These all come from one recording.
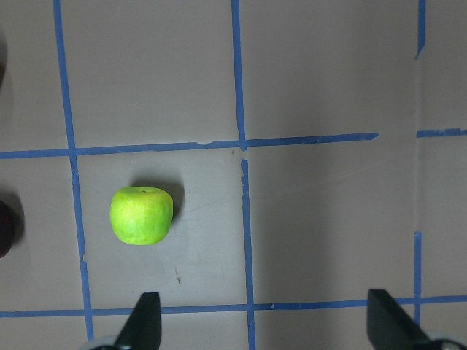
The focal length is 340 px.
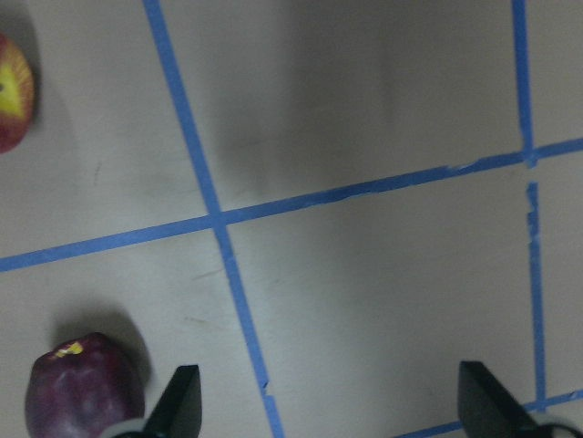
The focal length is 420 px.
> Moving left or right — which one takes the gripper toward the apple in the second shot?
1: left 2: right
1
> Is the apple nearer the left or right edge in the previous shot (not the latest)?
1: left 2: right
1
